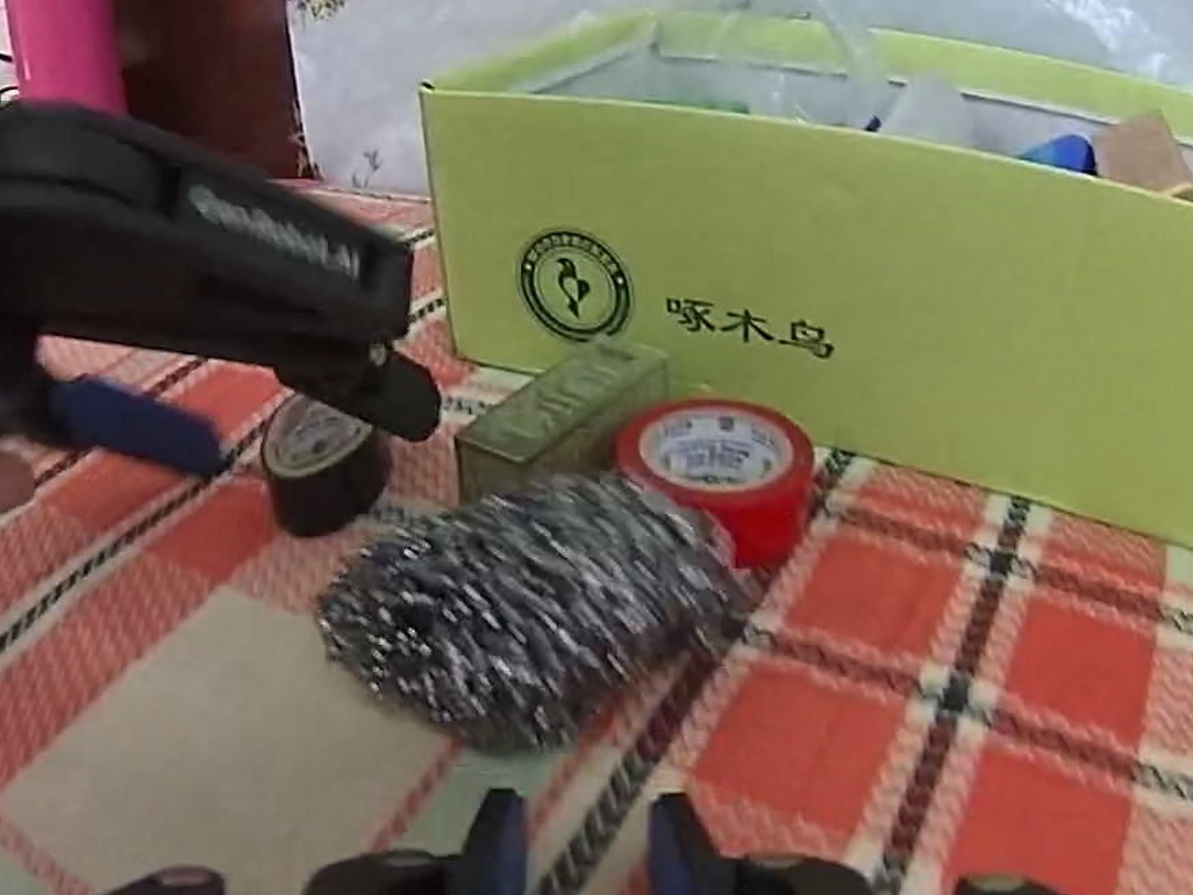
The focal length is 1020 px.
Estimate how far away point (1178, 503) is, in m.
0.222
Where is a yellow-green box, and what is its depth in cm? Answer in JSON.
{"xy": [988, 301], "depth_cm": 21.8}
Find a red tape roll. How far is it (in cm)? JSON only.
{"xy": [723, 471], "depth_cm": 22.9}
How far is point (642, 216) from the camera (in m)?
0.250
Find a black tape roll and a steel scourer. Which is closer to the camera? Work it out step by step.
Black tape roll: at (321, 471), depth ≈ 23.8 cm
Steel scourer: at (525, 627), depth ≈ 18.8 cm
Compare the depths: 18.8 < 23.8
Closer: steel scourer
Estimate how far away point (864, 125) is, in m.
0.345
